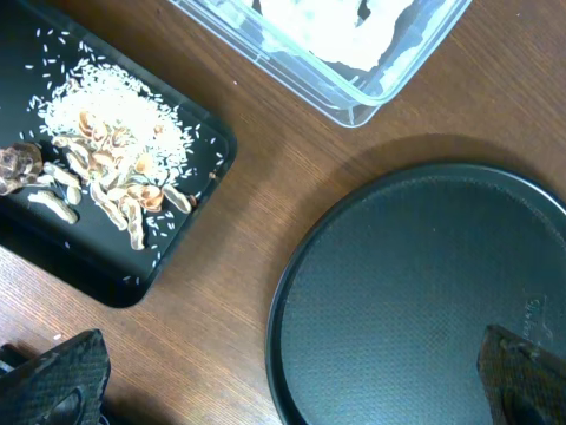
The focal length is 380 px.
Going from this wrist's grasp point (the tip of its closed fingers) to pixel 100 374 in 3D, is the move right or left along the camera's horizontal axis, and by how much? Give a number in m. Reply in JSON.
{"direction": "left", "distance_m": 0.047}

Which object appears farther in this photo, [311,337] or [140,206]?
[311,337]

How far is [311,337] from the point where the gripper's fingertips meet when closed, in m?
0.30

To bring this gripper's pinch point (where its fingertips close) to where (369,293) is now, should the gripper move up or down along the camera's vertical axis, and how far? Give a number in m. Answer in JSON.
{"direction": "down", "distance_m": 0.048}

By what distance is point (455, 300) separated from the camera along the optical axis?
0.39 metres

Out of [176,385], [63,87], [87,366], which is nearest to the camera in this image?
[87,366]

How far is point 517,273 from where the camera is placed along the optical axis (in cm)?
39.3

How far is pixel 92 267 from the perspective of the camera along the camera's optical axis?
1.186ft

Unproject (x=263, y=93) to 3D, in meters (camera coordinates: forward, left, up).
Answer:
(0.359, 0.018, 0.111)

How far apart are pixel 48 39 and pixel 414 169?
13.75 inches

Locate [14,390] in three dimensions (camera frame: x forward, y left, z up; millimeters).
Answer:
(67, 46, -31)

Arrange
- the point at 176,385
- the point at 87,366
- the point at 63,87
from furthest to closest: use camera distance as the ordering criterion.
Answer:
the point at 176,385, the point at 63,87, the point at 87,366

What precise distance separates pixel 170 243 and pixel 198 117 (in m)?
0.12

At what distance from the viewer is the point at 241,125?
0.36 metres

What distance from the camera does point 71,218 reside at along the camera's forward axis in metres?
0.35

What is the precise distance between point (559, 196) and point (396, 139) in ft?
0.62

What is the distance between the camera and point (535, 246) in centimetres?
39.1

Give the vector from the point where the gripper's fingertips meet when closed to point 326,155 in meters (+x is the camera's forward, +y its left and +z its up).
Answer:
(0.274, -0.039, 0.089)

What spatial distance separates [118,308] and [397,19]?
1.209 ft

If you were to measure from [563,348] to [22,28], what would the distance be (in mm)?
619

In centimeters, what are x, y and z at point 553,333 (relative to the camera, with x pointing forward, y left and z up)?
(40.2, -29.6, -13.2)

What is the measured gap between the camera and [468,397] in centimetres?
40.4

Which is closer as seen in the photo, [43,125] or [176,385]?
[43,125]

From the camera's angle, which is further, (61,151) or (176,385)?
(176,385)

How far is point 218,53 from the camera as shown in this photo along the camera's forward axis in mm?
353

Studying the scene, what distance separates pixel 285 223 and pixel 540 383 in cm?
30.6

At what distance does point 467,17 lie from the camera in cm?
36.7
